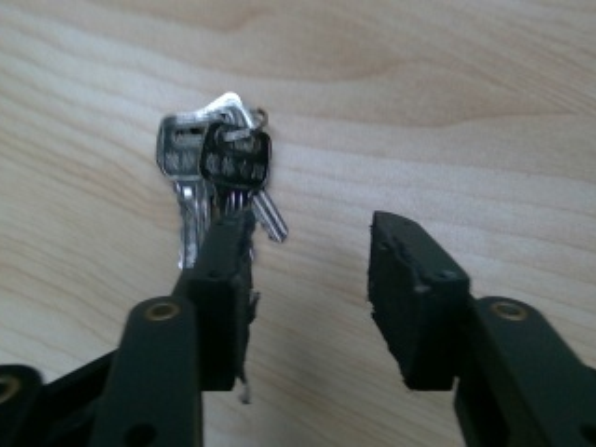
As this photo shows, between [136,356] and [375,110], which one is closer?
[136,356]

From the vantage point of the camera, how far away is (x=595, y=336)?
0.13 meters

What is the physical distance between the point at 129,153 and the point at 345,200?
7.4 cm

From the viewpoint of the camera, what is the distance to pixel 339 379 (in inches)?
4.94

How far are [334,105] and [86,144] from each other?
0.280 feet

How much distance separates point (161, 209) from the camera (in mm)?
132

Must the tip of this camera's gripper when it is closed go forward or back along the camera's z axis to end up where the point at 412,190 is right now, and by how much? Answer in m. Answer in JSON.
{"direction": "forward", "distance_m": 0.020}

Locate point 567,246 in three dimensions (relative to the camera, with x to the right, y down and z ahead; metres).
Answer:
(0.085, 0.007, 0.131)

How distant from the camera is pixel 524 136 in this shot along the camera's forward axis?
0.14m

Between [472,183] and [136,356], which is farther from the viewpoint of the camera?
[472,183]

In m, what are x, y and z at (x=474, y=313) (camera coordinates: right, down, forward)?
(0.030, 0.015, 0.070)

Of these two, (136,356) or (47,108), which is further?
(47,108)

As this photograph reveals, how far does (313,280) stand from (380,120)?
57mm

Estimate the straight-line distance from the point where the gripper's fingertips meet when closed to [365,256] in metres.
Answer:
0.03

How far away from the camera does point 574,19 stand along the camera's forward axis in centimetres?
14.1

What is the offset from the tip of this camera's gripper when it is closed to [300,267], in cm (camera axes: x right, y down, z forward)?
(-0.3, 0.8, 1.7)

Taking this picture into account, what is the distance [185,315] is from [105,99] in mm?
102

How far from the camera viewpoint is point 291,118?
13.6 centimetres

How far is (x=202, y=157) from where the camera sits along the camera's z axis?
127 mm

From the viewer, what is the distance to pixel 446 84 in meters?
0.14

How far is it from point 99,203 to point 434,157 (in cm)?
11.2

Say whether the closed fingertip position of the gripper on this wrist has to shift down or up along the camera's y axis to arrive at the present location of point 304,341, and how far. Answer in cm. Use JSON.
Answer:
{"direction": "down", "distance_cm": 3.1}

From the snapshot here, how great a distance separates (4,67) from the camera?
0.14 m

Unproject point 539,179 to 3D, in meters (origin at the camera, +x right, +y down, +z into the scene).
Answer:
(0.078, -0.014, 0.134)
